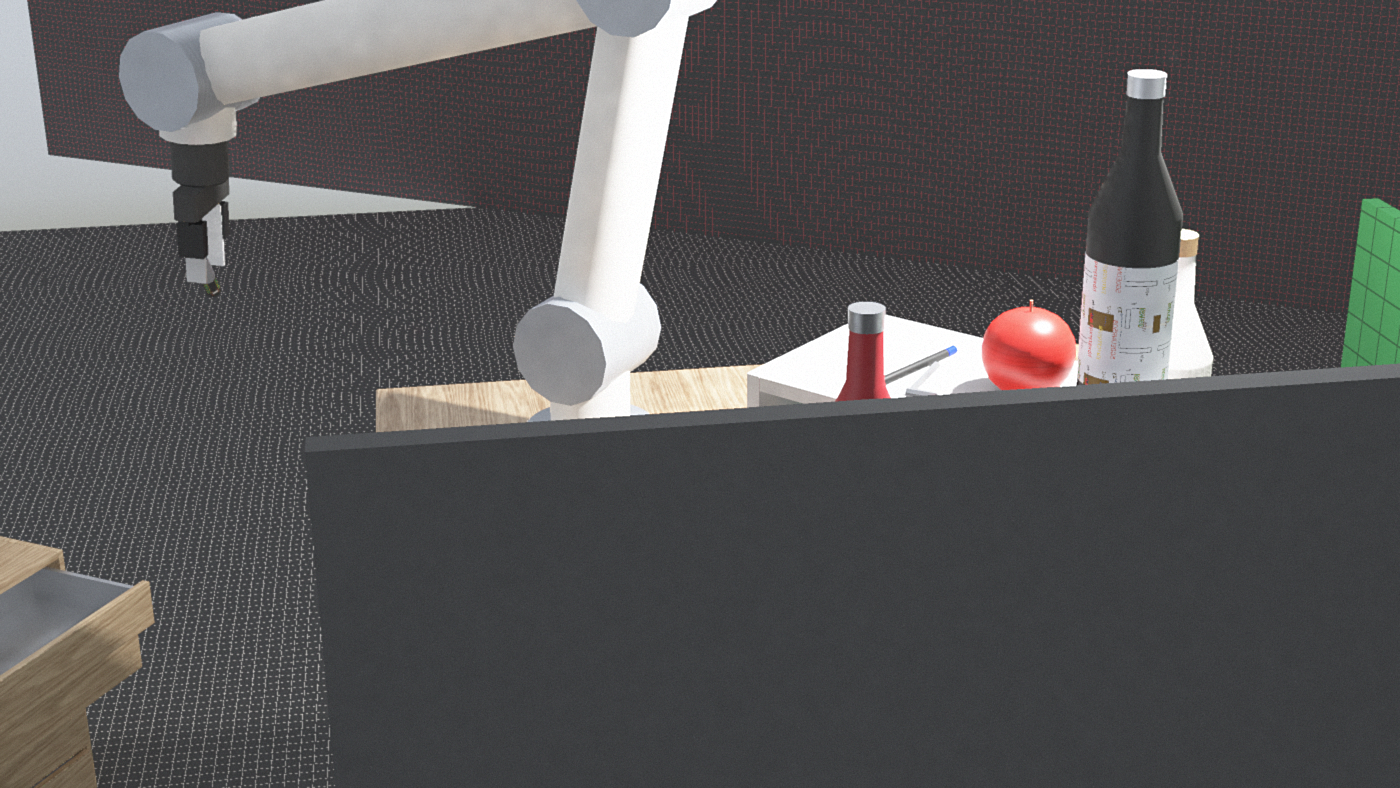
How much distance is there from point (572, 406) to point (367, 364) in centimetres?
297.1

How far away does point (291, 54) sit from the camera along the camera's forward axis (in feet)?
6.400

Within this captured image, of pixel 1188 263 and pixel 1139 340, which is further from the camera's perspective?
pixel 1188 263

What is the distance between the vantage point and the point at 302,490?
412.7cm

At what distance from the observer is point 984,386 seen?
1.711m

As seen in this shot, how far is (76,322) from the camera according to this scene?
513.4cm

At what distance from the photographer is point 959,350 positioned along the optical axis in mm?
1796

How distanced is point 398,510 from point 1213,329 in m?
4.312

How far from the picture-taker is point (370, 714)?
104.0 cm

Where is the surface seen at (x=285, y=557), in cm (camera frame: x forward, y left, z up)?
(383.0, 83.4, -32.9)

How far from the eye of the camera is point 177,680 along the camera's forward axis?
338.6 cm

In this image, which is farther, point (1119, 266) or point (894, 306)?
point (894, 306)

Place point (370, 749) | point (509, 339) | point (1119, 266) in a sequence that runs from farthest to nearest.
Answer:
1. point (509, 339)
2. point (1119, 266)
3. point (370, 749)

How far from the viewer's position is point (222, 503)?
406.8 centimetres

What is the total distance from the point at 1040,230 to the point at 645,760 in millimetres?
4483

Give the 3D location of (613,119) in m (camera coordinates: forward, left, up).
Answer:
(1.809, 0.082, 0.261)

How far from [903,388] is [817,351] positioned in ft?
0.390
